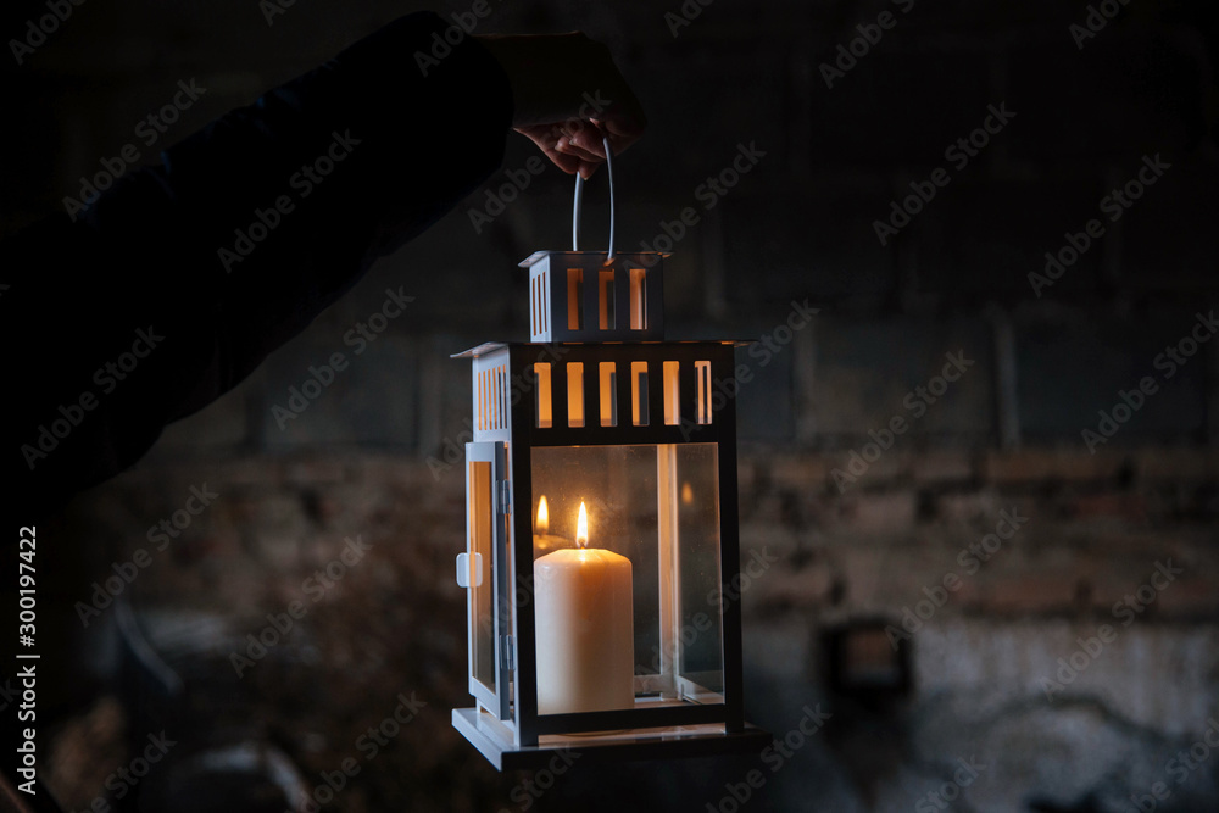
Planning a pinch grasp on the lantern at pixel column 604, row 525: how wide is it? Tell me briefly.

15.1 centimetres or so.

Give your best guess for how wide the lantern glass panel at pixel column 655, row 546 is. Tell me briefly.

Looks like 11.4 centimetres.

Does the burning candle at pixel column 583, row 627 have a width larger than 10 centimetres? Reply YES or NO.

NO

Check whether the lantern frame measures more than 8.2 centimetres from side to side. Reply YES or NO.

YES

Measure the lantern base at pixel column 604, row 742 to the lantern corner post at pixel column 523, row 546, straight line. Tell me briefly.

About 11.6 centimetres.

